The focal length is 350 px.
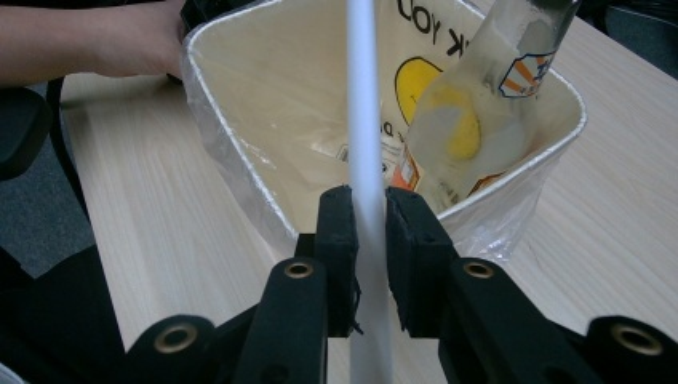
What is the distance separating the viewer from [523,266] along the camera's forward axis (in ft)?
0.894

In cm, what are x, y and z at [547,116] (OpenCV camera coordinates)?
(10.8, -3.9, 17.9)

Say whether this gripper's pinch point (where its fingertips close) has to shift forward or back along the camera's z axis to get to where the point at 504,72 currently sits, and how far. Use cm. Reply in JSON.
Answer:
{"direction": "forward", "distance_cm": 2.8}

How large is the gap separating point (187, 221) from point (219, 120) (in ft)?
0.529

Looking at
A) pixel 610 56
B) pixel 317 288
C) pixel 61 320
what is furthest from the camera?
pixel 610 56

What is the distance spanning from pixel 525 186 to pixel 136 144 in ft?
1.052

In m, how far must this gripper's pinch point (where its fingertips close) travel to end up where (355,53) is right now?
0.062

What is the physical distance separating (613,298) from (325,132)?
0.857 ft

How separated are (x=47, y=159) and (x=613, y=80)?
1.376 meters

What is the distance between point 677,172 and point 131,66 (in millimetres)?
496

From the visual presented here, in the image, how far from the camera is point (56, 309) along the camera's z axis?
322 millimetres

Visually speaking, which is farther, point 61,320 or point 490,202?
point 61,320

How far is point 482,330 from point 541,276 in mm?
255

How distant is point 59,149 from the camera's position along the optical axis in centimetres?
36.6

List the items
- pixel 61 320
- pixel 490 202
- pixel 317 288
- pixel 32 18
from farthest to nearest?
pixel 61 320, pixel 32 18, pixel 490 202, pixel 317 288

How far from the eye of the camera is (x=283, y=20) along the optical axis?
0.688 ft

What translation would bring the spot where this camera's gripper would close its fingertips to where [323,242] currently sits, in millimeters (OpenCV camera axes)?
(-12, 4, -38)

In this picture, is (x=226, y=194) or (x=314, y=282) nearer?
(x=314, y=282)

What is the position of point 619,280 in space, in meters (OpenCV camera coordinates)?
(0.219, 0.070, 0.269)

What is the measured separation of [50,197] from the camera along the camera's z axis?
99.4 cm

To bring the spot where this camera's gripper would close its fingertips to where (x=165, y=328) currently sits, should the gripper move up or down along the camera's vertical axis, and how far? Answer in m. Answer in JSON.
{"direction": "down", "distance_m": 0.016}

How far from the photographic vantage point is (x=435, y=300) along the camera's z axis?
0.256ft

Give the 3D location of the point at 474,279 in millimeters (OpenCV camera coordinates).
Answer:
(26, 17, 67)

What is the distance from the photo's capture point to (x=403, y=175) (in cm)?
21.9

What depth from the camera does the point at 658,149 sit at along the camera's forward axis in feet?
1.109

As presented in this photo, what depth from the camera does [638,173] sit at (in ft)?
1.057
